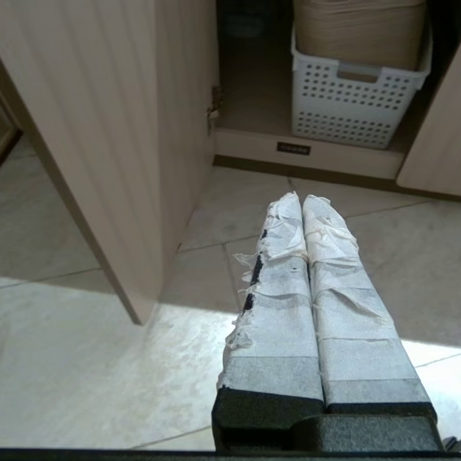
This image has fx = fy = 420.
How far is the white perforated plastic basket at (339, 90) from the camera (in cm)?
79.9
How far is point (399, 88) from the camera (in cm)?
76.6
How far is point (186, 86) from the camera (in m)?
0.633
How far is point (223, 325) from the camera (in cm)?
75.2
